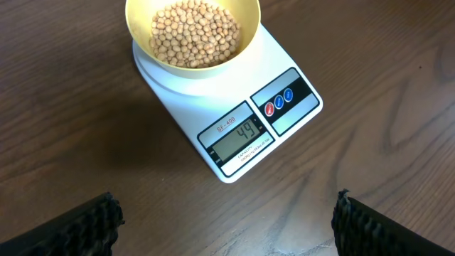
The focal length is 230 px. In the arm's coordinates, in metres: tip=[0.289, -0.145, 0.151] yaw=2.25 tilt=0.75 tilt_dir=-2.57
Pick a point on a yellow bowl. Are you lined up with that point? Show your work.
Yellow bowl: pixel (242, 14)
Spot straight below the gripper: (213, 201)
Offset right in the image: about 0.021 m
Offset up in the image: about 0.180 m
Image right, in the arm's axes = (cos(yaw), sin(yaw)) = (cos(2.25), sin(2.25)) = (-0.628, 0.778)
Image up, in the arm's axes = (-sin(yaw), cos(yaw)) = (-0.778, -0.628)
Move = offset right * image right + offset up * image up = 0.021 * (-0.628, 0.778) + 0.180 * (-0.778, -0.628) = (-0.153, -0.097) m
Target = tip + move = (0.289, -0.145) + (-0.153, -0.097) = (0.136, -0.242) m
Distance to move = sqrt((-0.153)^2 + (-0.097)^2) = 0.181 m
Lined up (within 0.02 m)? 0.181 >= 0.02, so no
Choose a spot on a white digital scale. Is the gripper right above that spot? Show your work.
White digital scale: pixel (239, 110)
Spot straight below the gripper: (213, 201)
Offset right in the image: about 0.023 m
Offset up in the image: about 0.094 m
Image right, in the arm's axes = (cos(yaw), sin(yaw)) = (cos(2.25), sin(2.25)) = (-0.628, 0.778)
Image up, in the arm's axes = (-sin(yaw), cos(yaw)) = (-0.778, -0.628)
Move = offset right * image right + offset up * image up = 0.023 * (-0.628, 0.778) + 0.094 * (-0.778, -0.628) = (-0.088, -0.041) m
Target = tip + move = (0.289, -0.145) + (-0.088, -0.041) = (0.201, -0.186) m
Distance to move = sqrt((-0.088)^2 + (-0.041)^2) = 0.097 m
Lined up (within 0.02 m)? 0.097 >= 0.02, so no
